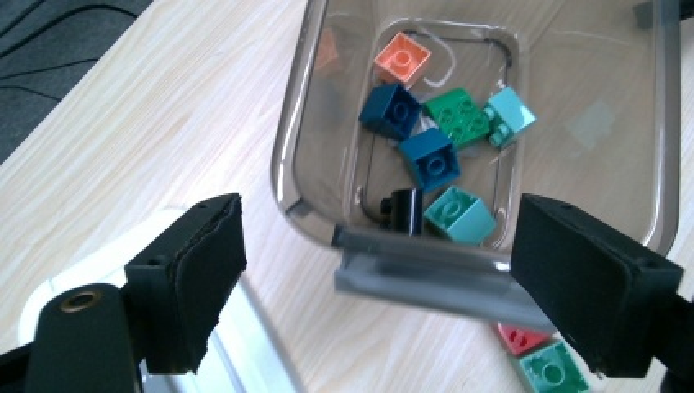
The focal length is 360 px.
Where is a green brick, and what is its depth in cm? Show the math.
Location: (460, 120)
Edges: (441, 97), (478, 139)
Apparent span = sqrt((478 - 441)**2 + (139 - 97)**2) = 56 px
Actual span ~ 4.2 cm
Distance from the camera = focal length * actual span / apparent span = 360 * 4.2 / 56 = 27.0 cm
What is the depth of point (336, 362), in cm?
25.6
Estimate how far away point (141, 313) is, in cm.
6.5
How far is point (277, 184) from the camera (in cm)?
15.4
